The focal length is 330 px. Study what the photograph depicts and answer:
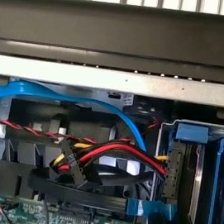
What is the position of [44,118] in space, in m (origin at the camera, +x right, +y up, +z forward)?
(-0.049, -0.005, 0.244)

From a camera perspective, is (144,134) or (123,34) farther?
(144,134)

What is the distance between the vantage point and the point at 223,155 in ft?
0.63

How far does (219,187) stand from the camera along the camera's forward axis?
0.19m

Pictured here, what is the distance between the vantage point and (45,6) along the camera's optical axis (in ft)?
0.59

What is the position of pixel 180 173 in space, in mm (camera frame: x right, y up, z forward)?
(36, -32, 166)

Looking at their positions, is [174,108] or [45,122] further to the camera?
[45,122]

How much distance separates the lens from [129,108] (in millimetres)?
195

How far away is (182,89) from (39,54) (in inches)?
3.00

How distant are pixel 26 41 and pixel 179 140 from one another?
0.10 meters

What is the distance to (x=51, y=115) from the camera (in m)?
0.24

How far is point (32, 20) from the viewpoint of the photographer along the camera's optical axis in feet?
0.58

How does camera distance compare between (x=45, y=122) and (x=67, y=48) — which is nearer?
(x=67, y=48)

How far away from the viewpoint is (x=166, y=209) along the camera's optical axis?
15.8 centimetres

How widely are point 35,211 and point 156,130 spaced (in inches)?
6.66

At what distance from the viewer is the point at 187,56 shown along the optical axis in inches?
6.19

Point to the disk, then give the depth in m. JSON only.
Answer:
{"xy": [188, 183], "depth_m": 0.169}
